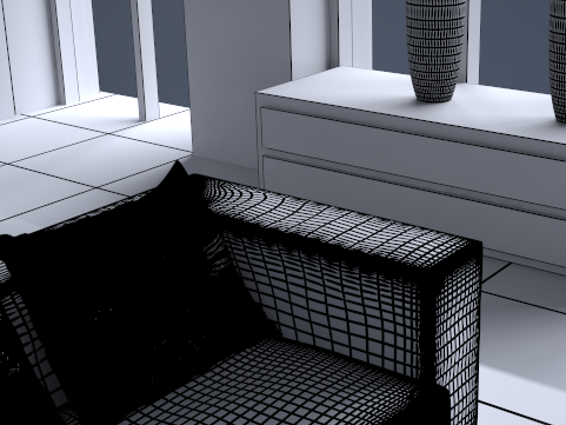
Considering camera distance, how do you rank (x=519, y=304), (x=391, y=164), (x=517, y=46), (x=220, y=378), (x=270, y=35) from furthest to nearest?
(x=517, y=46), (x=270, y=35), (x=391, y=164), (x=519, y=304), (x=220, y=378)

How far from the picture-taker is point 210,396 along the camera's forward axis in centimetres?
216

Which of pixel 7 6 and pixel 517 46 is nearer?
pixel 7 6

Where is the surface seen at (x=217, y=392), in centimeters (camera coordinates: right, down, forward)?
(-14, 37, 218)

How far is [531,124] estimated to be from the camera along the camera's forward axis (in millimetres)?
3483

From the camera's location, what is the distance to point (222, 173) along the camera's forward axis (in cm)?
454

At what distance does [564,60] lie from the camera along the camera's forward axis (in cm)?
337

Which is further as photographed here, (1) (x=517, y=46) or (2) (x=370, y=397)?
(1) (x=517, y=46)

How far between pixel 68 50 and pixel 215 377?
3.85 metres

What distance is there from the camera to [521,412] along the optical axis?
261 centimetres

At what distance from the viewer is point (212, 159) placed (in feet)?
15.6

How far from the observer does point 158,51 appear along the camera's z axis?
10.7 meters

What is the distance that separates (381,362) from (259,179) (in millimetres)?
2006

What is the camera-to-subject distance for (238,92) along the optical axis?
14.8ft

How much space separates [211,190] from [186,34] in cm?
215

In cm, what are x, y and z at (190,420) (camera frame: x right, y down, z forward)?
(-18, 41, 207)

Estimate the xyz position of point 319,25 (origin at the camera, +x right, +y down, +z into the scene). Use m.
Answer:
(0.16, -0.79, 4.38)

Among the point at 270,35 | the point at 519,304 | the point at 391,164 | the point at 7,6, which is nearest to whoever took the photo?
the point at 519,304

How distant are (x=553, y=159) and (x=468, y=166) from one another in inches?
12.4

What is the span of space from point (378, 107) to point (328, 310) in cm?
161

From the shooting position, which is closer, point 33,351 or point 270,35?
point 33,351

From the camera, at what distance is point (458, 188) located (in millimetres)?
3563

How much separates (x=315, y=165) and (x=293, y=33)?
65 centimetres
